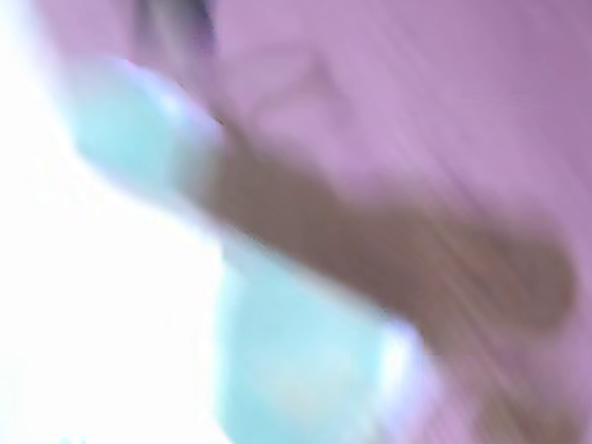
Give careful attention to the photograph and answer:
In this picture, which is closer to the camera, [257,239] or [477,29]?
[257,239]

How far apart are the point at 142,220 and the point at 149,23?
0.128 meters

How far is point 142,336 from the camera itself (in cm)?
33.8

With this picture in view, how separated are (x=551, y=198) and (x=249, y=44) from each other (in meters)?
0.163

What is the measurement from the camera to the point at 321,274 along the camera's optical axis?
1.221 feet

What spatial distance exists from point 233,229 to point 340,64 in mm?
124

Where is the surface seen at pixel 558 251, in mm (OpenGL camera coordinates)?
(113, -13, -400)

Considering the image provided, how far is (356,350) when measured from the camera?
0.349 meters

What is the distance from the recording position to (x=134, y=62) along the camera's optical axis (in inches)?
17.34

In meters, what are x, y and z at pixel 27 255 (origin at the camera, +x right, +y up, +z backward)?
(-0.101, -0.013, -0.354)

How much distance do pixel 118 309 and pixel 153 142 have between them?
0.303 feet

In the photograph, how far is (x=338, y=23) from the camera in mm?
488

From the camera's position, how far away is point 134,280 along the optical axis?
0.354 m

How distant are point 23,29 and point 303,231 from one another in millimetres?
168

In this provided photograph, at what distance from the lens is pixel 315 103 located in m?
0.442

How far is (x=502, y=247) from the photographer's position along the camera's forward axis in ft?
1.302

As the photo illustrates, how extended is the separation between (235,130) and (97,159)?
0.063m

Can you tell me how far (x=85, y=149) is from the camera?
0.399 m

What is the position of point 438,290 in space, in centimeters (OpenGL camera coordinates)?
(5.8, -2.8, -37.5)

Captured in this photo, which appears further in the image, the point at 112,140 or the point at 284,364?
the point at 112,140

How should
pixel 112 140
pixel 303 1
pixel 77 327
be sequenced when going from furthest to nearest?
pixel 303 1, pixel 112 140, pixel 77 327

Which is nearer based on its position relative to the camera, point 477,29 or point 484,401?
point 484,401

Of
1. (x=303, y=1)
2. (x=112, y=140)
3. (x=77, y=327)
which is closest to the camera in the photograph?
(x=77, y=327)
